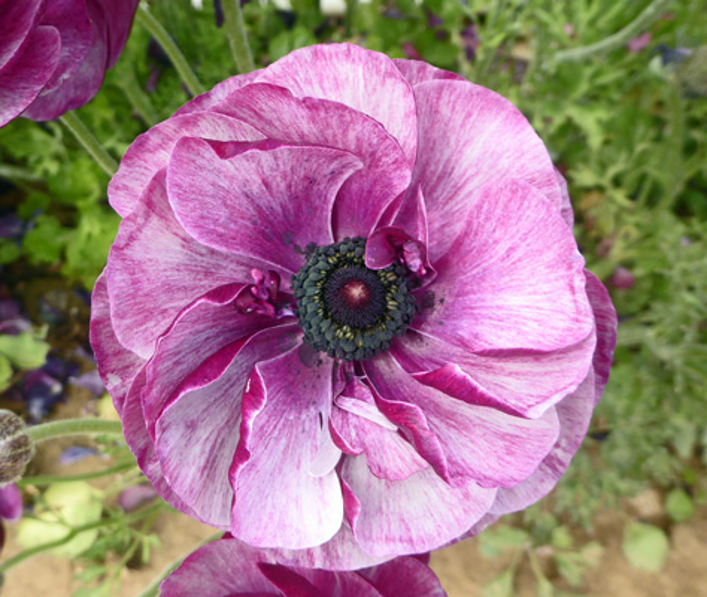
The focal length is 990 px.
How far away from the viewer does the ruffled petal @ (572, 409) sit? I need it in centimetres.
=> Around 19.4 cm.
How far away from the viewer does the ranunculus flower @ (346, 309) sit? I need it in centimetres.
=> Around 19.4 cm.
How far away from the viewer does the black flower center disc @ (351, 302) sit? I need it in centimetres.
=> Around 19.3 cm.
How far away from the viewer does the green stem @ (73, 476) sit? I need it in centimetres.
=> Around 24.3 cm.
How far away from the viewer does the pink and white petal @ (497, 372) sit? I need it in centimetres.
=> Around 18.4 cm.
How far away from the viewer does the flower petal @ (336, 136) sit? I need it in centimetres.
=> Around 17.7 cm.
